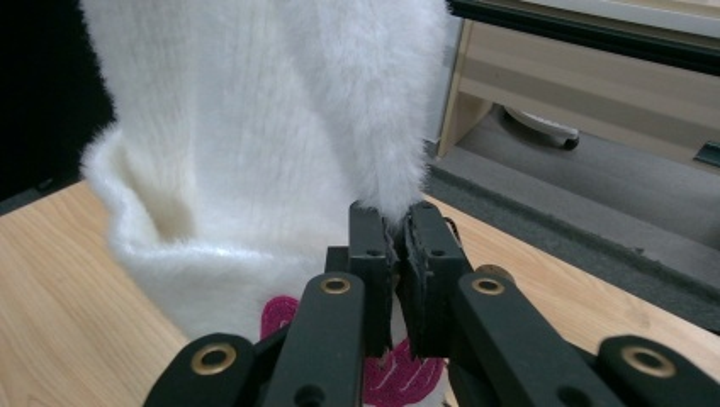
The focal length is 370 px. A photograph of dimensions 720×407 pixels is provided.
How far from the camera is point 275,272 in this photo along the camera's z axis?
159mm

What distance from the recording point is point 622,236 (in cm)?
132.7

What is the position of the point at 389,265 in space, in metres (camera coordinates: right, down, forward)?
(0.007, 0.014, 0.085)

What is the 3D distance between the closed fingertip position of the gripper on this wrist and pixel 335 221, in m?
0.040

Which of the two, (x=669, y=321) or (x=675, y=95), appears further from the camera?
(x=675, y=95)

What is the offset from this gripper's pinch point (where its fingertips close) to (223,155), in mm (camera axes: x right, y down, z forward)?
(-71, -29, 56)

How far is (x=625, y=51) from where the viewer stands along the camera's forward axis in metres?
0.788

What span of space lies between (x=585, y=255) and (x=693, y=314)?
32.0cm

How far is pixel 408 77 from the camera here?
95 millimetres

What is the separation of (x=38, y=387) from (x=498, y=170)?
5.209 ft

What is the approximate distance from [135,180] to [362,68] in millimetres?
133

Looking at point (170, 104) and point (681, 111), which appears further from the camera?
point (681, 111)

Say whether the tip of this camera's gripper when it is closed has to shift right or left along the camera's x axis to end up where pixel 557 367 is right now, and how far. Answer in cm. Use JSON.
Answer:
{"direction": "right", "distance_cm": 1.8}

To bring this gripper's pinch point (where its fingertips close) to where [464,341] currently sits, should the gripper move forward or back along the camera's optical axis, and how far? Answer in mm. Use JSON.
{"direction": "back", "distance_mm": 40}

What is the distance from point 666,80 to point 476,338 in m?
1.364

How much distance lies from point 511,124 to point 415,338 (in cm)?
202.0

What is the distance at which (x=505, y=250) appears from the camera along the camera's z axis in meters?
0.471

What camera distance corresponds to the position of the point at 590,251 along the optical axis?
4.172ft

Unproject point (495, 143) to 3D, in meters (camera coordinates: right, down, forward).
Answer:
(0.651, -0.287, 1.769)

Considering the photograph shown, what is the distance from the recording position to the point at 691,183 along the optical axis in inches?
61.83

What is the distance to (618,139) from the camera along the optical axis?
120.1cm

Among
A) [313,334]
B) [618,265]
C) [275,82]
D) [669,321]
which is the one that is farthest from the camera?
[618,265]

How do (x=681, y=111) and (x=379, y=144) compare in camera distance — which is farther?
(x=681, y=111)

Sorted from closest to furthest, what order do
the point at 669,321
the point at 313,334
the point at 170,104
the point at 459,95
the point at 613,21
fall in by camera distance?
the point at 313,334, the point at 170,104, the point at 669,321, the point at 613,21, the point at 459,95

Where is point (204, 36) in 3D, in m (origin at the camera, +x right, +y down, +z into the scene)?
(-0.059, -0.064, 0.141)

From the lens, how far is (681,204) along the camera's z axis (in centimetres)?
146.8

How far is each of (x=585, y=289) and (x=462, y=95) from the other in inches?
50.17
